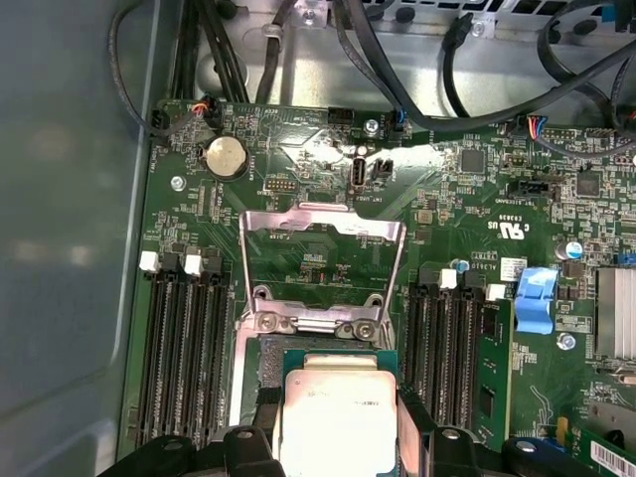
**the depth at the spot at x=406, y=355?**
~18.6 centimeters.

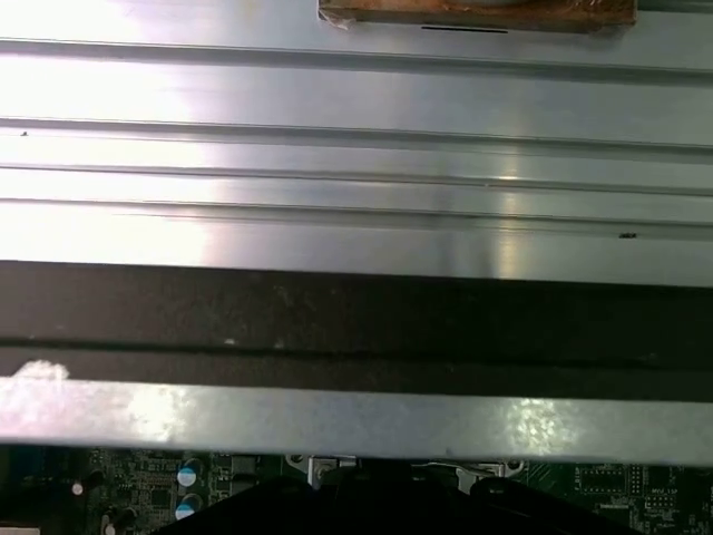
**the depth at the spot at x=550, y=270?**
~22.7 centimeters.

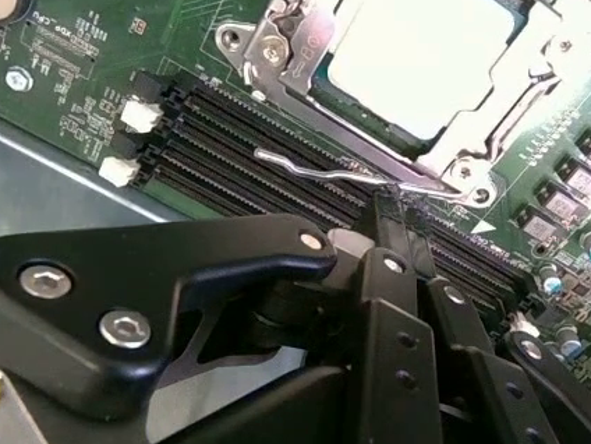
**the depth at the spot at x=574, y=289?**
~19.6 centimeters.

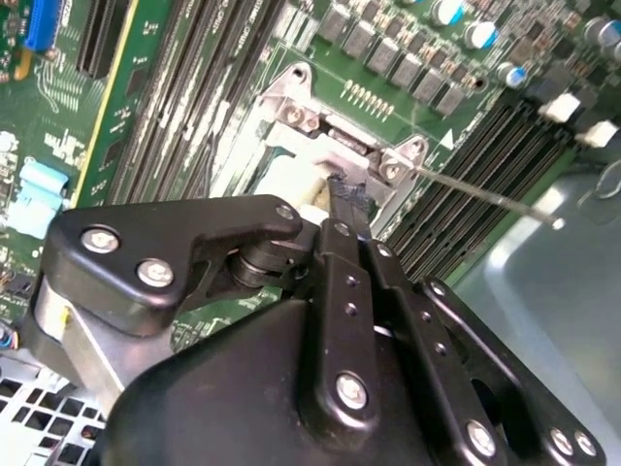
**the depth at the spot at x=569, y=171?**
~16.5 centimeters.

